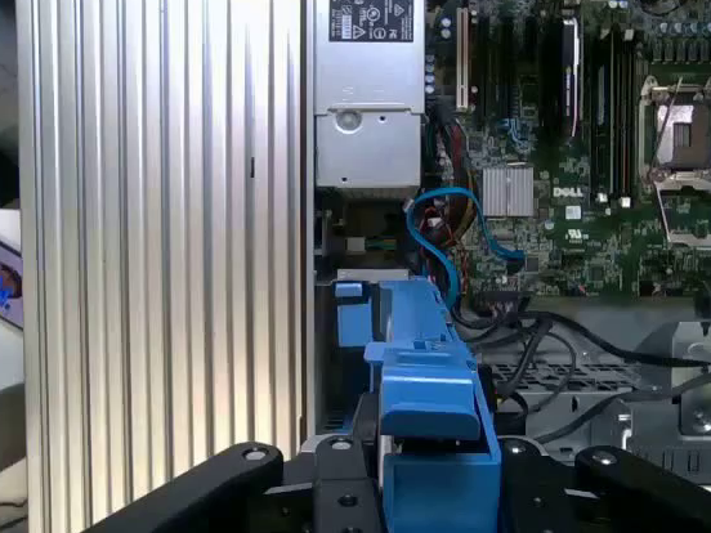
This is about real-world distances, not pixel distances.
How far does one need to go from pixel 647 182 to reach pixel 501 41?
0.177m

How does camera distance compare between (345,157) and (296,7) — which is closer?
(345,157)

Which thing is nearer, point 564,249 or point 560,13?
point 560,13

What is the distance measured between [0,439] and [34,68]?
1.182 feet

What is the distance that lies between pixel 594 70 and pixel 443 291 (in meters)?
0.231

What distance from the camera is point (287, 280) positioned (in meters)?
0.475

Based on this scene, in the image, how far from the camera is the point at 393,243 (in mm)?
391

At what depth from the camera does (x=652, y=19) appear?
42.4cm

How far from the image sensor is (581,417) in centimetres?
36.4

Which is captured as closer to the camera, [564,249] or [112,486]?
[564,249]

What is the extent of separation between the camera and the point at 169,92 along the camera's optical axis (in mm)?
471

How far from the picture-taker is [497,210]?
1.435 ft

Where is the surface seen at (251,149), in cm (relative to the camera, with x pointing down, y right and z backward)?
(-10.8, -9.6, -47.3)

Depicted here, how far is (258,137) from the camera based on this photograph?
472mm

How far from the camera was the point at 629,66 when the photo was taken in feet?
1.387

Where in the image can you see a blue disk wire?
(459,192)

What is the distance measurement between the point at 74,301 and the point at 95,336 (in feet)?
0.126

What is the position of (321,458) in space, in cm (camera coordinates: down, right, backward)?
(4.3, -0.7, -11.4)
